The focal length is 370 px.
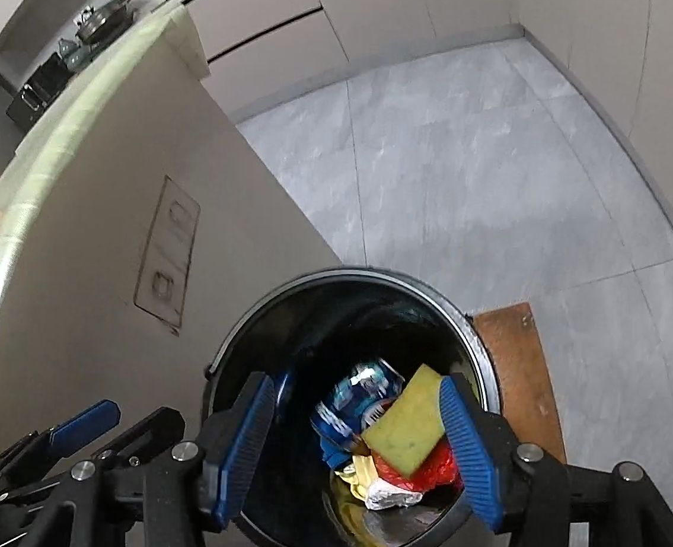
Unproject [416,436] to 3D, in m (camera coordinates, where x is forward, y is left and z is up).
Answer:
(0.329, -0.078, -0.162)

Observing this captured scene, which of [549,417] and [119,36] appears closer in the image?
[549,417]

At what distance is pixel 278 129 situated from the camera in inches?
67.08

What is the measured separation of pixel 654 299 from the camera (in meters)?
0.702

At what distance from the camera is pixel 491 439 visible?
79 millimetres

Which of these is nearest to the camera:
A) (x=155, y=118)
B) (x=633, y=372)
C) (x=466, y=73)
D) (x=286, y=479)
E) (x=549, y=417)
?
(x=286, y=479)

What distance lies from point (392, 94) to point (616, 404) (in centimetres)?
146.9

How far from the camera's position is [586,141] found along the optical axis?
3.258ft

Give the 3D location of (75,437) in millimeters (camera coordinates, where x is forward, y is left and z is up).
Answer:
(159, 158, -95)

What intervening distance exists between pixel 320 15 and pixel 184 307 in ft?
5.016

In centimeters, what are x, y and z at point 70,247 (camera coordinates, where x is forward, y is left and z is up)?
(27.0, 24.7, 2.6)

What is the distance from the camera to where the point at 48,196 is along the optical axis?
24.2cm

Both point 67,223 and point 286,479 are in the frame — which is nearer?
point 67,223

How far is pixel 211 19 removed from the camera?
1.300 m

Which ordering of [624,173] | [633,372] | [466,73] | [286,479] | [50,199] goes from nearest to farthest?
[50,199]
[286,479]
[633,372]
[624,173]
[466,73]

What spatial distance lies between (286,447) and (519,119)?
4.335ft

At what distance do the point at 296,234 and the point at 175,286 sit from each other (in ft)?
1.440

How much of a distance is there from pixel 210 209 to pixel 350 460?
0.411 meters

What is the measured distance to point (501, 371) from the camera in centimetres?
43.3

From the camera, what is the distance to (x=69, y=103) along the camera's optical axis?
0.368 meters

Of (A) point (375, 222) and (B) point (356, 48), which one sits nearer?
(A) point (375, 222)

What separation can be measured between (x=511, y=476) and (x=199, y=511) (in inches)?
2.72

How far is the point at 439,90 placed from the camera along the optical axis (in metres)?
1.383
